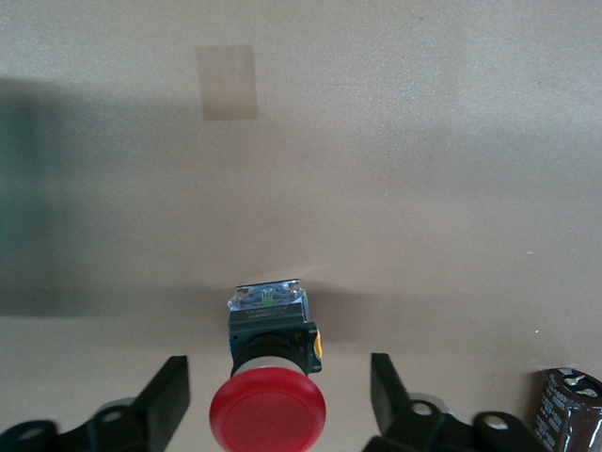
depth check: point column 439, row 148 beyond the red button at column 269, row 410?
yes

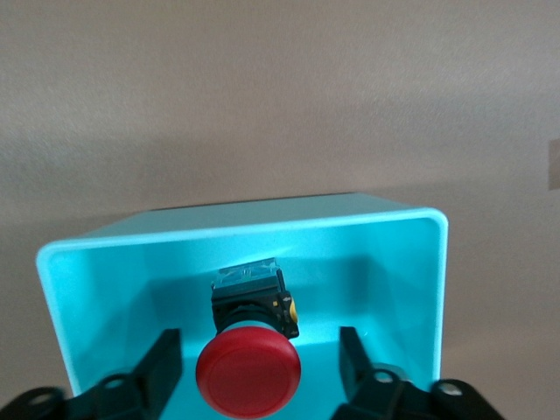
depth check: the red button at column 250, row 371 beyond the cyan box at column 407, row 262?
no

